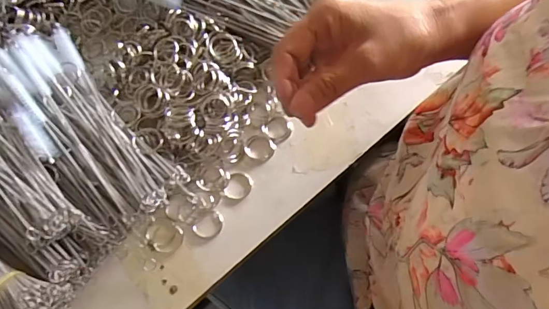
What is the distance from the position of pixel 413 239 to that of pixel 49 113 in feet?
0.979

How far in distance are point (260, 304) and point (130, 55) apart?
0.943ft

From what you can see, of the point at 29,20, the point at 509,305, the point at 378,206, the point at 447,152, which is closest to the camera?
the point at 509,305

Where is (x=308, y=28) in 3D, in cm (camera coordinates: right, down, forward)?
(2.2, -8.1, 26.6)

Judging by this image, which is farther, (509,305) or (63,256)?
(63,256)

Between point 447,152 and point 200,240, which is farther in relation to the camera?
point 200,240

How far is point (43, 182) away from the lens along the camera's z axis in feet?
1.049

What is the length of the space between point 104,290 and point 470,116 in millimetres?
291

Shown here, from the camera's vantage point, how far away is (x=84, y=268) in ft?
1.056

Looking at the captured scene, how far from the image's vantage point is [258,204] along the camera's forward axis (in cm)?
35.0

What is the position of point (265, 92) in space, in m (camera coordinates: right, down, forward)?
(-0.008, -0.059, 0.390)

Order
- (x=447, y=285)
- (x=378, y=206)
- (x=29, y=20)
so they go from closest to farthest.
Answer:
(x=447, y=285), (x=378, y=206), (x=29, y=20)

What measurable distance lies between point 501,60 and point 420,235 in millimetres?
102

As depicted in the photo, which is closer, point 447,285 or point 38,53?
point 447,285

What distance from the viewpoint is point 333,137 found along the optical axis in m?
0.377

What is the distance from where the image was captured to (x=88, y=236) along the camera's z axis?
327 millimetres

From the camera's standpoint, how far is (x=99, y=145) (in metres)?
0.343

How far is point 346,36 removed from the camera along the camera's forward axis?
0.264 m

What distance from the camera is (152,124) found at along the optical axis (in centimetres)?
37.4

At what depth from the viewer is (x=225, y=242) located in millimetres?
337

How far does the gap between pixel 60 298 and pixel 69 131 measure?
0.437 feet

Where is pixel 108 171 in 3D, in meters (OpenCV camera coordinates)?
(-0.137, 0.014, 0.339)

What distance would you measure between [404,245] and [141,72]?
27.7 cm
